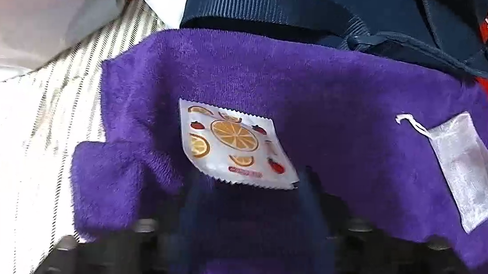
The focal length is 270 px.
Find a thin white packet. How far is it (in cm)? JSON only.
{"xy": [234, 147], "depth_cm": 15.5}
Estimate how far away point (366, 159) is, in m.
0.184
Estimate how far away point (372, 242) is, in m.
0.068
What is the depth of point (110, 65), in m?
0.182
